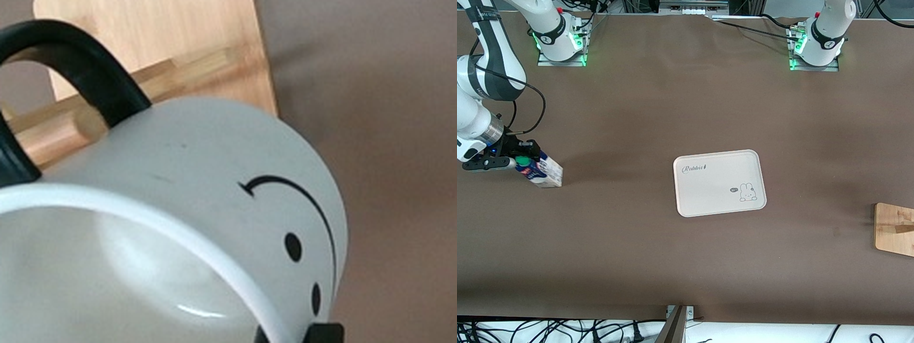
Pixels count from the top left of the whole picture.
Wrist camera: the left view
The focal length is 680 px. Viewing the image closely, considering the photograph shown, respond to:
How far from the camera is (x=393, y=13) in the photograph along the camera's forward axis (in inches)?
18.74

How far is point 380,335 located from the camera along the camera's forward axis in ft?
1.784

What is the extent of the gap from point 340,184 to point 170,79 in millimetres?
149

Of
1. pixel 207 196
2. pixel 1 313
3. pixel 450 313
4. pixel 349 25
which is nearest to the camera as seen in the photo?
pixel 207 196

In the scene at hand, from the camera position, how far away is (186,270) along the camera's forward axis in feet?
0.773

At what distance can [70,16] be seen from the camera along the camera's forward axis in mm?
517

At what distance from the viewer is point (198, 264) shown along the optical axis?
0.235 meters

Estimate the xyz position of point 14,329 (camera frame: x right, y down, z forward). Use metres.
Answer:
(-0.053, 0.040, 0.189)

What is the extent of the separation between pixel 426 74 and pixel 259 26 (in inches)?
5.02

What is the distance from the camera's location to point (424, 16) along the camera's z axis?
1.549 feet

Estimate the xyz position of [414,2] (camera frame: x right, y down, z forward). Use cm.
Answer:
(13.4, -12.2, 47.1)

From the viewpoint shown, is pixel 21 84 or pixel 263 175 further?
pixel 21 84

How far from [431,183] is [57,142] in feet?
1.233

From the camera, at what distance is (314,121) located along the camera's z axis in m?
0.509

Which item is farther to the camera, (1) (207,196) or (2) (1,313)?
(2) (1,313)

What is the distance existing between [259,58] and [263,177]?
34.6 cm

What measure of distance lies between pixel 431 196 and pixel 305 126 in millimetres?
110

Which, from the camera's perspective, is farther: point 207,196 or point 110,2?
point 110,2

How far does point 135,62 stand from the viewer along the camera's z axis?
0.516 metres

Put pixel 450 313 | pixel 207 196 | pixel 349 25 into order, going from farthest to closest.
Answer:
pixel 450 313 > pixel 349 25 > pixel 207 196

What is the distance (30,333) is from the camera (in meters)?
0.193

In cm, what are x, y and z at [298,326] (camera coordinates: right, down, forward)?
(1.5, 3.3, 14.9)

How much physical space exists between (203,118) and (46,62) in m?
0.040
